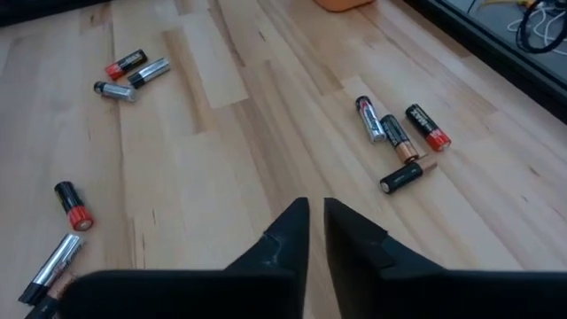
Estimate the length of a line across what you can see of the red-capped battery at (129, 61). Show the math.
Actual size ≈ 4.8 cm
Edges: (109, 74), (144, 53)
Size in the image = √((144 - 109)² + (74 - 53)²) = 41 px
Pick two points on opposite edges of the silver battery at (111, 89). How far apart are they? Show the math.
Actual size ≈ 4.9 cm
Edges: (94, 86), (137, 95)
Size in the image = √((137 - 94)² + (95 - 86)²) = 44 px
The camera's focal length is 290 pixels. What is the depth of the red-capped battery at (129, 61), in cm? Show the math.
Depth = focal length · actual size / size in the image = 290 · 4.8 / 41 = 34.0 cm
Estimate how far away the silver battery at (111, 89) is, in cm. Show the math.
Depth = focal length · actual size / size in the image = 290 · 4.9 / 44 = 32.3 cm
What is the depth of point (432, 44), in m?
0.335
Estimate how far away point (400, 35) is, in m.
0.348
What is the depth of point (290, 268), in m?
0.060
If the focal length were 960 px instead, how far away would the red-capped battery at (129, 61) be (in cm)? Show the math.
Depth = focal length · actual size / size in the image = 960 · 4.8 / 41 = 112.4 cm
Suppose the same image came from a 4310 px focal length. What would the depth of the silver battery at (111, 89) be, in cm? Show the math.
Depth = focal length · actual size / size in the image = 4310 · 4.9 / 44 = 480.0 cm
